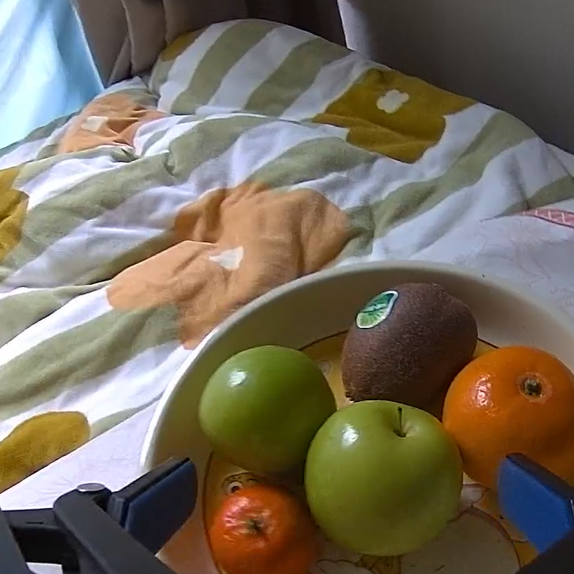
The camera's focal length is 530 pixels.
will need to grip the green apple at 380,466, how wide is it
I need it in metres.
0.054
Which is the more distant of the flowered quilt at 29,304 and the bowl at 310,314?
flowered quilt
